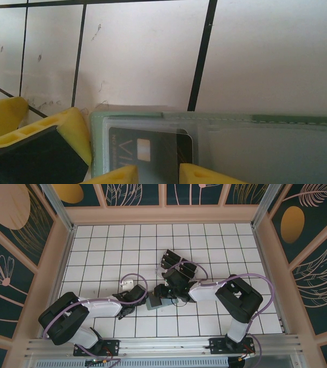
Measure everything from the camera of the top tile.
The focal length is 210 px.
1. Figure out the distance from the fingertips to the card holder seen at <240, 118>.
0.043 m away.
